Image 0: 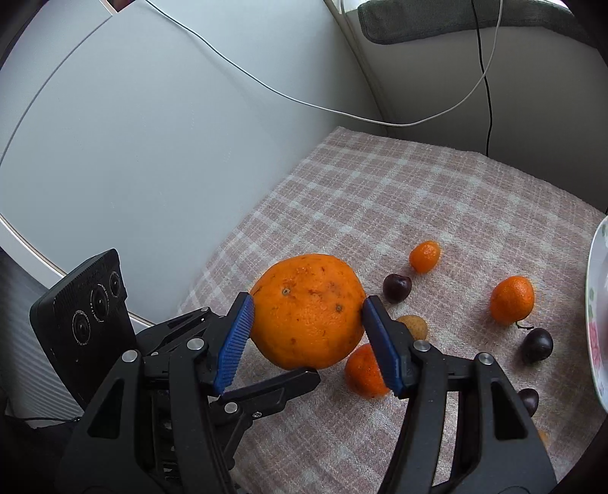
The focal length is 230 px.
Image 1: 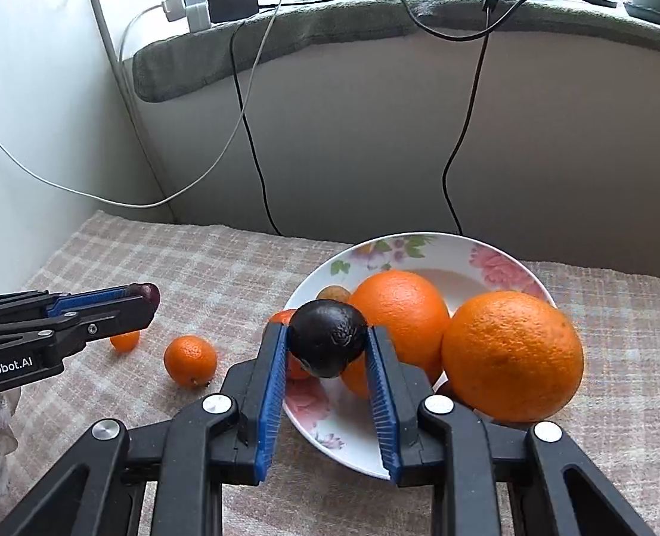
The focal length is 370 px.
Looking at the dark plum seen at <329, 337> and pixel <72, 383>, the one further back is pixel <72, 383>.
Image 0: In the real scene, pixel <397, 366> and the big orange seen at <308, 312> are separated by fifty-four millimetres, point to point.
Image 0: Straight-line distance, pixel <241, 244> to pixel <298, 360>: two hundred thirty-nine millimetres.
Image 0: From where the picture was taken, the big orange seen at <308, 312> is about one hundred ten millimetres away.
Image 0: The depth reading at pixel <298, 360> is one hundred eight millimetres.
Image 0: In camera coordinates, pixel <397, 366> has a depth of sixty-six millimetres.
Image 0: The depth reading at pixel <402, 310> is one hundred seventy-three millimetres.
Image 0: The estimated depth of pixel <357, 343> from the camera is one hundred eighteen millimetres.
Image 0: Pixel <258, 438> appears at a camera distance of one hundred fifty-three millimetres.
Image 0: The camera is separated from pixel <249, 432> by one hundred sixty-one millimetres.
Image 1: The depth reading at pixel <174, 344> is two hundred thirty millimetres.
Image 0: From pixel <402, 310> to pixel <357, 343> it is seventy-five millimetres.
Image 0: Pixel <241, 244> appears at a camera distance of three hundred twenty-three millimetres.
